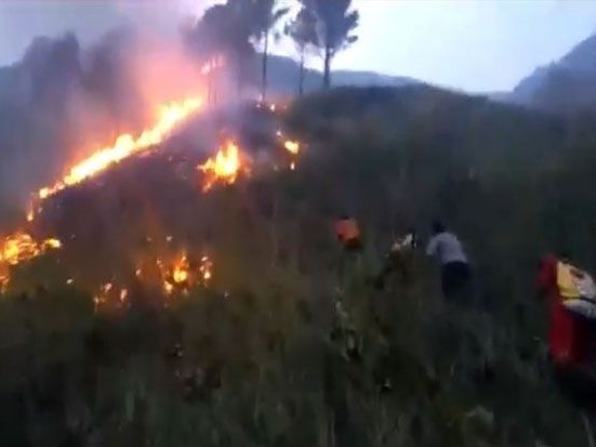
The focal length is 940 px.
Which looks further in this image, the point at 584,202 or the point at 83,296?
the point at 584,202

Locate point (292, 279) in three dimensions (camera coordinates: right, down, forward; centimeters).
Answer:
(-8, 80, 1323)

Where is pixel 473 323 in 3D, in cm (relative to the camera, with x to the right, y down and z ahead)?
(238, 135, 1274)

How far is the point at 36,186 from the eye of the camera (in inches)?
1504

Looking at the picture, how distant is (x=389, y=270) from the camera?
1297 centimetres

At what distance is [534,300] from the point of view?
14.8 metres

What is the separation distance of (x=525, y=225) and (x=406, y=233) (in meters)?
2.35

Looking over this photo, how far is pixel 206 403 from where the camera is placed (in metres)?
9.78

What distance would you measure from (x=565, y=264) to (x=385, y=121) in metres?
23.2

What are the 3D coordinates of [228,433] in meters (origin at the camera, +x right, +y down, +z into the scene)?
(-0.66, 2.01, 8.95)

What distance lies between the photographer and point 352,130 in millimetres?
31780

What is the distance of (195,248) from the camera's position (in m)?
16.3

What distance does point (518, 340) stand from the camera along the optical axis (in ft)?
42.9

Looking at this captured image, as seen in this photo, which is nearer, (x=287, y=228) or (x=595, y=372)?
(x=595, y=372)

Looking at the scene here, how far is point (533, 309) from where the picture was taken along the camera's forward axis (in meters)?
14.5

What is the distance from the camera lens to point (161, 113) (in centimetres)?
5582

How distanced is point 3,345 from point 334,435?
3.82 metres

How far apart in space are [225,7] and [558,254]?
138 feet

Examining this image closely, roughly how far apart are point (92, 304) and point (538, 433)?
5578mm

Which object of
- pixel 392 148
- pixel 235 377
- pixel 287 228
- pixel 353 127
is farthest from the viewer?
pixel 353 127

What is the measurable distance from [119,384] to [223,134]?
24490mm

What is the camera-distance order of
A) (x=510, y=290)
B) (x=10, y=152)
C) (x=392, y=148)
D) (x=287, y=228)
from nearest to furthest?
(x=510, y=290) < (x=287, y=228) < (x=392, y=148) < (x=10, y=152)

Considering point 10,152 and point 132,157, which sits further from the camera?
point 10,152
